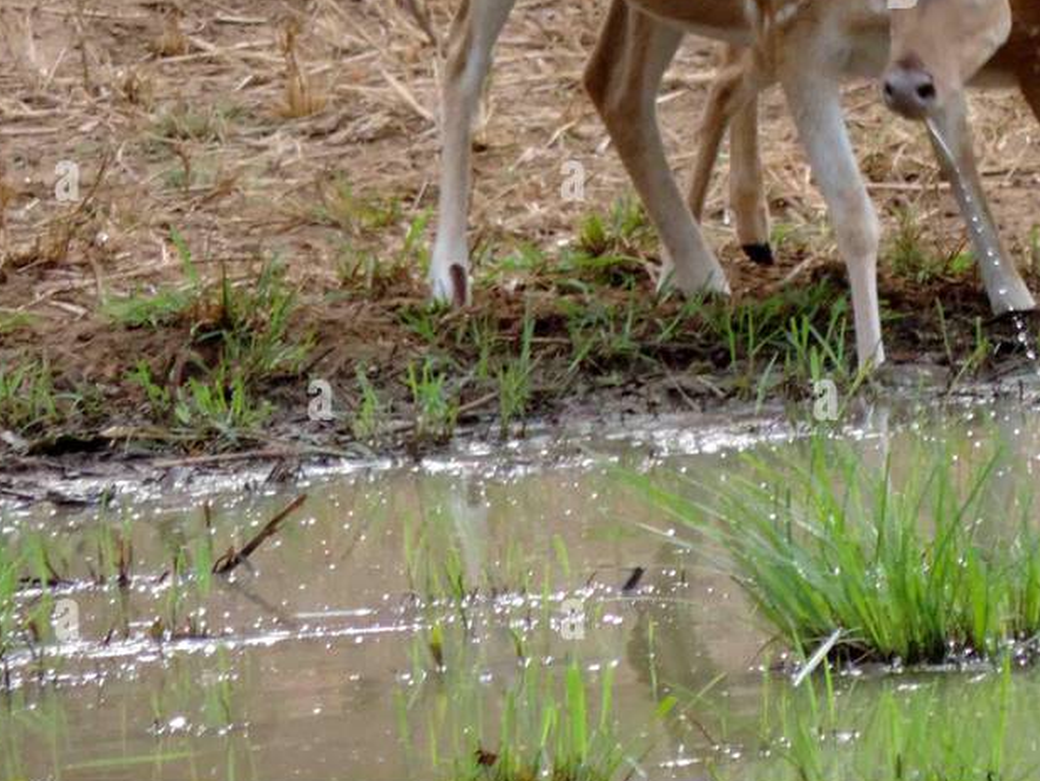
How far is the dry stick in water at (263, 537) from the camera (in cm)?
645.7
